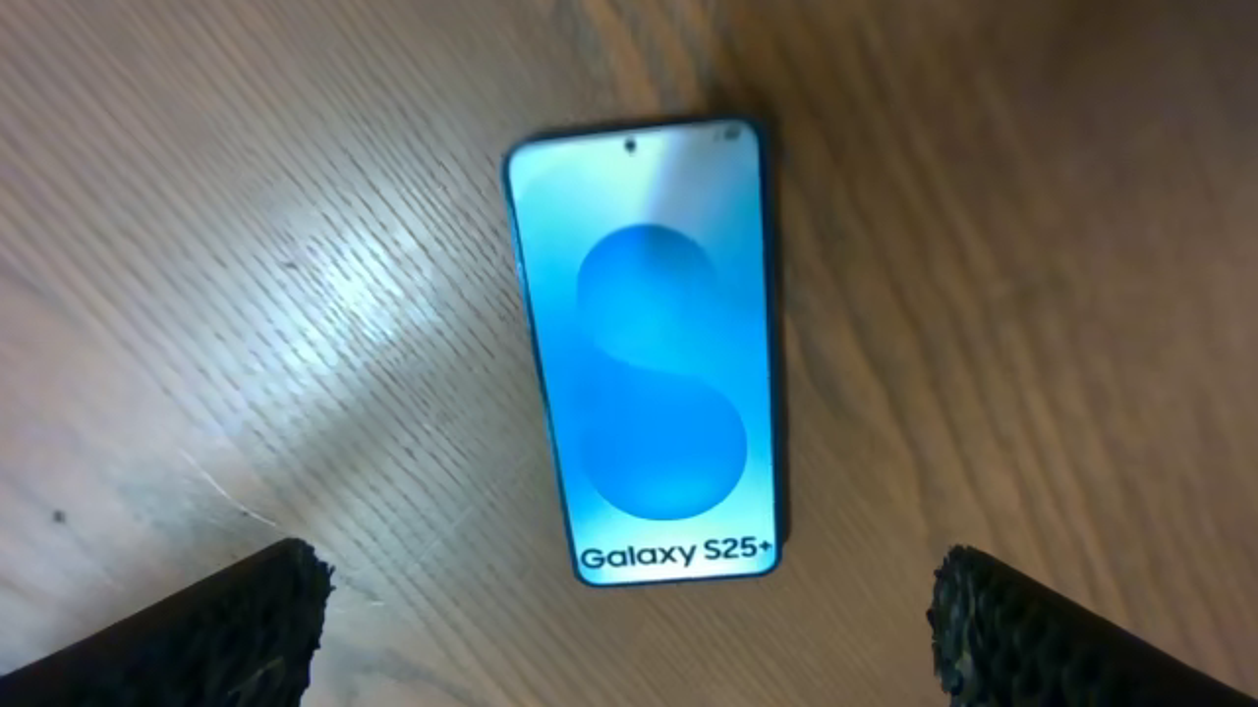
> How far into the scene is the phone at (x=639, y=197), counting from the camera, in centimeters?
18.4 cm.
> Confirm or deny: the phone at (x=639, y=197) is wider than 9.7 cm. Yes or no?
No.
